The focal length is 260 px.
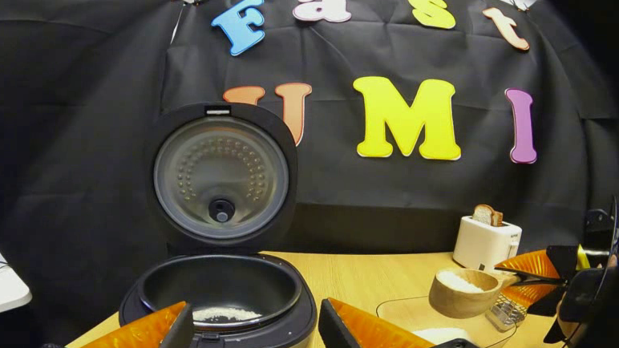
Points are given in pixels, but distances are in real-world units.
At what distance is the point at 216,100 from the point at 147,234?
62.5 cm

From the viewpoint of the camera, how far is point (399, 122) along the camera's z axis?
723 millimetres

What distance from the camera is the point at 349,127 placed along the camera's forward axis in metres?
0.760

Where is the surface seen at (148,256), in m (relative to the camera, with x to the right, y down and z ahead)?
(-0.603, 0.351, 0.778)

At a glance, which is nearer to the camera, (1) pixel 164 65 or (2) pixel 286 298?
(2) pixel 286 298

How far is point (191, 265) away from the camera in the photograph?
292 mm

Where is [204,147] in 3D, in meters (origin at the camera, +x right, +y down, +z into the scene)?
(-0.137, -0.042, 0.317)

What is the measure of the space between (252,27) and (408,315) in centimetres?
112.0

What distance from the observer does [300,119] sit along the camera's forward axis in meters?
0.788

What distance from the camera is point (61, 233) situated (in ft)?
1.653

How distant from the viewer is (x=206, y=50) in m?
0.861

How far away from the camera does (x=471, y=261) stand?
22.12 inches

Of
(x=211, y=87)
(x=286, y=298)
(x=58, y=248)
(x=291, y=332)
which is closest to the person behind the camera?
(x=291, y=332)

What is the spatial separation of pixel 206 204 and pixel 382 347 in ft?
1.049

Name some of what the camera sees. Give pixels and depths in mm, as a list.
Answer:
- open rice cooker (220,309): 295 mm

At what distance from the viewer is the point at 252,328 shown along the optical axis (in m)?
0.170

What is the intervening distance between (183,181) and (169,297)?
0.595 ft

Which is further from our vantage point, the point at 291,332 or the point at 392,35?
the point at 392,35
